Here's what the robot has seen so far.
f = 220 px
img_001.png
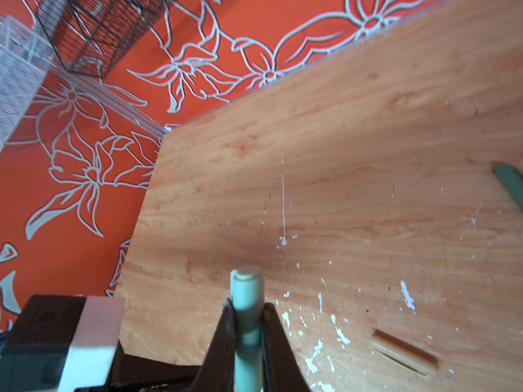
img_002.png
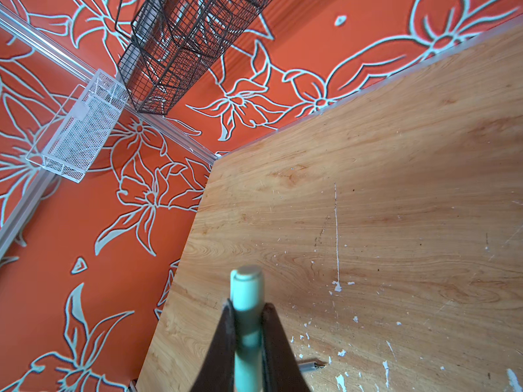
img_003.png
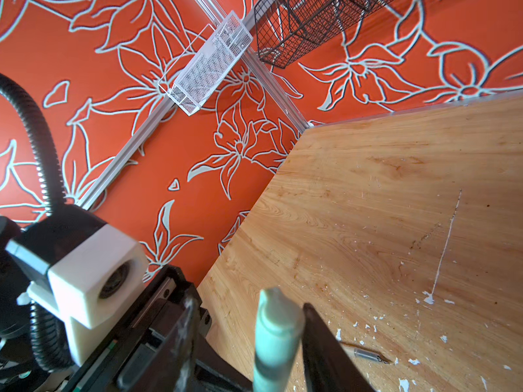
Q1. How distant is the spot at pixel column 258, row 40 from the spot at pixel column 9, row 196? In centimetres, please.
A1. 78.6 centimeters

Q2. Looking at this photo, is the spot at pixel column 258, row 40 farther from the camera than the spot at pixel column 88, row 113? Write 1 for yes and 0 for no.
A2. 1

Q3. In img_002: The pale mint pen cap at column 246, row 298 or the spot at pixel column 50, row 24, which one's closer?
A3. the pale mint pen cap at column 246, row 298

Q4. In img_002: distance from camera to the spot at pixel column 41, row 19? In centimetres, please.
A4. 51.7 centimeters

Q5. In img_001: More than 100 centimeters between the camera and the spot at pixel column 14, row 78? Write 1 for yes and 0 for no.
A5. 0

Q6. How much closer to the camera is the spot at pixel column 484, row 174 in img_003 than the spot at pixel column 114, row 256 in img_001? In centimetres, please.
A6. 33.1 centimeters

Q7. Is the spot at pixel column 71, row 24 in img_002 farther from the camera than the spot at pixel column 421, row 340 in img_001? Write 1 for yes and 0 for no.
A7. 1

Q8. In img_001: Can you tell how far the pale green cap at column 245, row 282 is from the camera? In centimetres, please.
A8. 8.3 centimeters

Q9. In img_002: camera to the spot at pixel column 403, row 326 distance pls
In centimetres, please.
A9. 27.0 centimeters

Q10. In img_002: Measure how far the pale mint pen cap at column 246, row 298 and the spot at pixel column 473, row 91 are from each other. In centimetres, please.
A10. 42.1 centimeters

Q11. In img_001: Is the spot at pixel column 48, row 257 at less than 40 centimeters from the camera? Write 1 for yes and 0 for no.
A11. 0

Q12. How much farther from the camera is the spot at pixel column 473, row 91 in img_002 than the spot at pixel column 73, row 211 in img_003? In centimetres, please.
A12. 21.6 centimeters

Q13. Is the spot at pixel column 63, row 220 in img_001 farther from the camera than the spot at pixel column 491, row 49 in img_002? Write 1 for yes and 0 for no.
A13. 1

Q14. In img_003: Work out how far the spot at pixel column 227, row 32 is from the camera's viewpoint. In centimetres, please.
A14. 60.5 centimeters

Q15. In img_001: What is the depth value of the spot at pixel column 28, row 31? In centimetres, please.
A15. 46.2 centimeters

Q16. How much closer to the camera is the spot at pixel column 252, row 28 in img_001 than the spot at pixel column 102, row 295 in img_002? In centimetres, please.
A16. 15.0 centimeters

